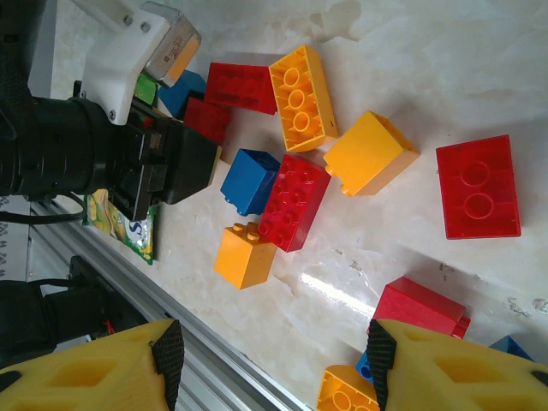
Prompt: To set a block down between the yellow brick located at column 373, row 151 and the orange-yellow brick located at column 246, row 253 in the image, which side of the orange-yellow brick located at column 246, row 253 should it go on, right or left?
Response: Right.

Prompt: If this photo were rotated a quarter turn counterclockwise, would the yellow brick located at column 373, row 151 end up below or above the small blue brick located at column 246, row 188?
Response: Above.

